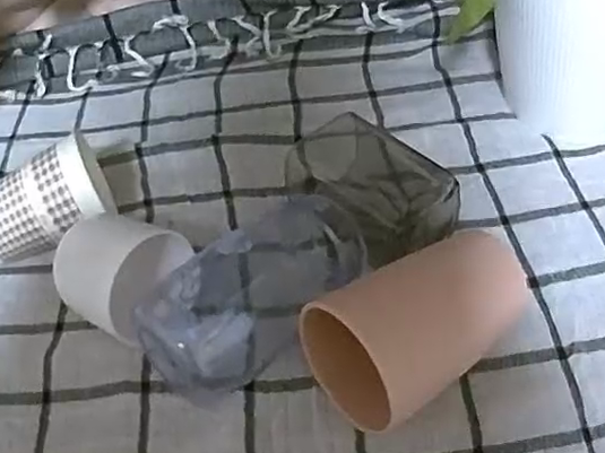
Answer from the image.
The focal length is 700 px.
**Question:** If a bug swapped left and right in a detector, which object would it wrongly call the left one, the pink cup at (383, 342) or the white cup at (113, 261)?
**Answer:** The pink cup

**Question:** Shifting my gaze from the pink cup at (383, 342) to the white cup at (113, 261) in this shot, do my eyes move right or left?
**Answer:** Left

